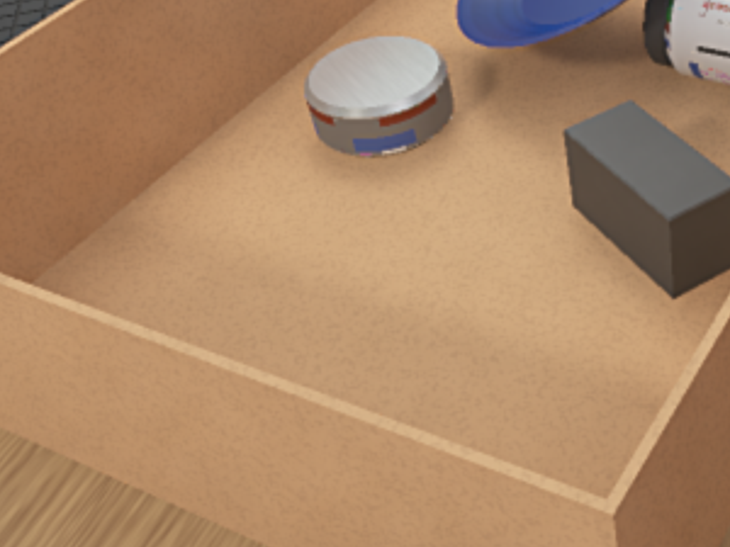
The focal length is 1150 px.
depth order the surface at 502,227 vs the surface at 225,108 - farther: surface at 225,108
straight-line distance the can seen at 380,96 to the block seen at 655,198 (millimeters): 202
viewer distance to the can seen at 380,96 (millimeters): 671
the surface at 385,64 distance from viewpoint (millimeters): 696
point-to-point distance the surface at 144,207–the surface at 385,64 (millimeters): 160
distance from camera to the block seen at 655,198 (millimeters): 527
